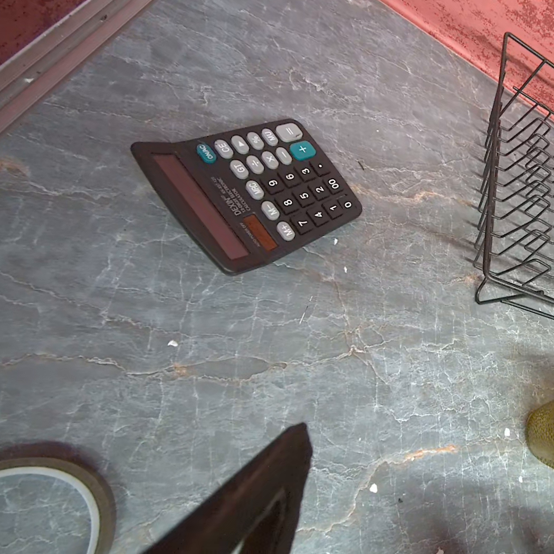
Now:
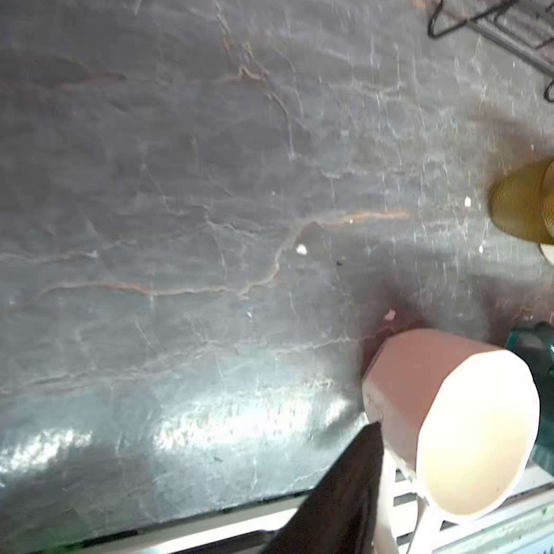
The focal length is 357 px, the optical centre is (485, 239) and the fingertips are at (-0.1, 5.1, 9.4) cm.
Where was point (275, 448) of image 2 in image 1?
out of view
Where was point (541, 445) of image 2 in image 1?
out of view
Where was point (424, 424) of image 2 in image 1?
out of view
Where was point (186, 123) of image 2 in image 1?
[313, 391]
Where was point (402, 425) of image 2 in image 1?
out of view
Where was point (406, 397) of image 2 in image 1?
out of view
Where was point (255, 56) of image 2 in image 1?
[361, 337]
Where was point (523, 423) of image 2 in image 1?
out of view
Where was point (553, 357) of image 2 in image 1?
out of view
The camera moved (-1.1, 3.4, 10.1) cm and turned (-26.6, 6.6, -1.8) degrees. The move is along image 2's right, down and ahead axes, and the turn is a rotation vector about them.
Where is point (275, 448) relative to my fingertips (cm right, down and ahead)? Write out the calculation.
Same point in image 1: out of view, so can't triangulate
Depth ≈ 23.1 cm
Right of the camera ≈ -13.7 cm
Down from the camera ≈ 12.7 cm
From the fingertips = (right, down, depth) − fingertips = (-13.7, 12.7, 23.1) − (-0.1, 5.1, 9.4) = (-13.6, 7.6, 13.7) cm
Would the fingertips close on that exact spot? no
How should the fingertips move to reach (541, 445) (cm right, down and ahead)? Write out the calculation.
Same point in image 1: out of view, so can't triangulate
Depth ≈ 24.6 cm
Right of the camera ≈ 3.9 cm
Down from the camera ≈ 13.3 cm
From the fingertips = (right, down, depth) − fingertips = (3.9, 13.3, 24.6) − (-0.1, 5.1, 9.4) = (4.0, 8.2, 15.2) cm
Would the fingertips close on that exact spot? no
